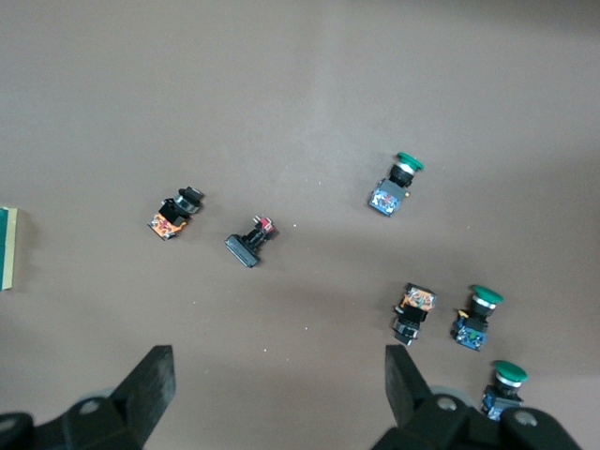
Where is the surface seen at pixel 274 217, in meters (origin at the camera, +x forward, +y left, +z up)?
(0.500, 0.039, 0.013)

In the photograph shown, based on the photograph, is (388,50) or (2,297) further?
(2,297)

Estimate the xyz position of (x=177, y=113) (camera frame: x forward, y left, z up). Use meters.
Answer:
(0.497, 0.172, 0.155)

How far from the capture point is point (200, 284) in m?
0.517

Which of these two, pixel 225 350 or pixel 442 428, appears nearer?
pixel 442 428

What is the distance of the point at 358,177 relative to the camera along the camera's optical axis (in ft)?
1.595

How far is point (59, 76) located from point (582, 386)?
839 millimetres

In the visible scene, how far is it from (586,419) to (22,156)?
87.3cm

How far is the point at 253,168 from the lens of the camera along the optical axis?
496 mm

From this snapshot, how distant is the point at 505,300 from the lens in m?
0.487

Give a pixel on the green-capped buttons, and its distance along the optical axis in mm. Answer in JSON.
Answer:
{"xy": [481, 313], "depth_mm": 468}

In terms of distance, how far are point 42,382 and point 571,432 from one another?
77.2 cm

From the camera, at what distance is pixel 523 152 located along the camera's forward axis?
0.467 m

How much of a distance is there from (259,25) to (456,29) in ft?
0.836

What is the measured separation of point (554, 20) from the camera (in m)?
0.450

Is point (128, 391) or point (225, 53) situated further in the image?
point (225, 53)

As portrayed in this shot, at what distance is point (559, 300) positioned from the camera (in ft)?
1.579

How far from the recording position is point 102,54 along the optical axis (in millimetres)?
496
